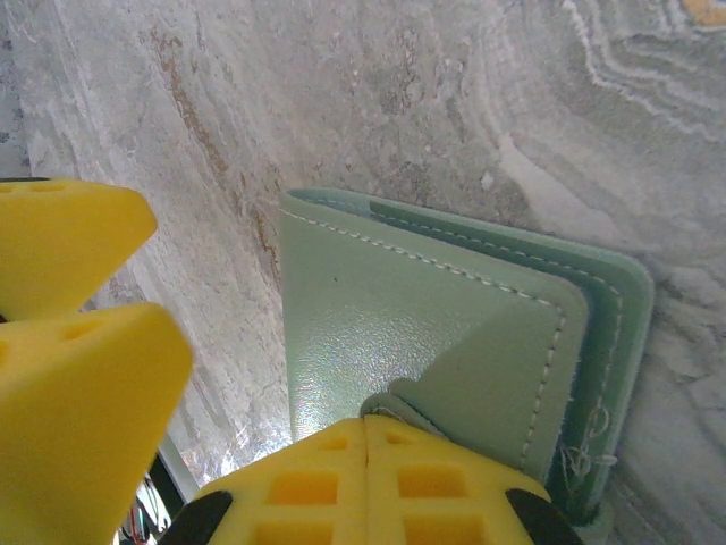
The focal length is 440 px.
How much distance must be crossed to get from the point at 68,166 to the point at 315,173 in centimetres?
21.6

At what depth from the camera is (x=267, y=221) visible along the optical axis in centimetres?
11.1

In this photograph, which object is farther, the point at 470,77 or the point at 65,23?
the point at 65,23

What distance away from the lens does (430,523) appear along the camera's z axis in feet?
0.19

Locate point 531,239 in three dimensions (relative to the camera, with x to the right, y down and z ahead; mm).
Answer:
(23, -5, 61)

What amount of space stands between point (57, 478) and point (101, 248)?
100 mm

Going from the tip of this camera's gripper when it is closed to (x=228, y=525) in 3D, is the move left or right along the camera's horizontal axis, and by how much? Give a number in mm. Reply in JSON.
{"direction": "left", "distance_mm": 19}

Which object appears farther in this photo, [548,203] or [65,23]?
[65,23]

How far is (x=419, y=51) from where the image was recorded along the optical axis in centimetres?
6.9

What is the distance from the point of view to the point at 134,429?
83 millimetres

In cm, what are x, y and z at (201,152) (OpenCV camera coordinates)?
(-4.7, -3.5, 12.7)

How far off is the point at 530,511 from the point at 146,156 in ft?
0.52

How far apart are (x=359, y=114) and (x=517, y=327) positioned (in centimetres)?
4.7

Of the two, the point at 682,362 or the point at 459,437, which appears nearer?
the point at 682,362

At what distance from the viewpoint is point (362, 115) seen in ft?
0.26

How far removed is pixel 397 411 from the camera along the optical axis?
8.3 centimetres

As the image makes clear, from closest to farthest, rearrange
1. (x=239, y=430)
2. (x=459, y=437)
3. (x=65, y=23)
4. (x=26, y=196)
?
(x=459, y=437) → (x=26, y=196) → (x=239, y=430) → (x=65, y=23)

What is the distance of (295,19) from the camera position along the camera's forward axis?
87mm

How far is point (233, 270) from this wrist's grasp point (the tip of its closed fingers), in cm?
6.5

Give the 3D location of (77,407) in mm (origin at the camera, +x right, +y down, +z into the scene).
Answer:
(-45, 21, 68)

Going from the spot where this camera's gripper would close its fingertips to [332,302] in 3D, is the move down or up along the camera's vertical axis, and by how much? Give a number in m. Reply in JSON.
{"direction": "up", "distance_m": 0.030}

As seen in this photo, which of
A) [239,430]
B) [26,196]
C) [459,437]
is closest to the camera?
[459,437]

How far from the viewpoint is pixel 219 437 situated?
0.17 meters

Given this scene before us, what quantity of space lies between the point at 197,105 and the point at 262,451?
10.8 centimetres

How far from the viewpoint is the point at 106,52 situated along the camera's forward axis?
6.38 inches

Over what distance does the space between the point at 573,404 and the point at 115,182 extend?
0.648 feet

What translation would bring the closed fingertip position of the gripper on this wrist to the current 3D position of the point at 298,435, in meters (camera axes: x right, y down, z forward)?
(-0.018, 0.006, 0.020)
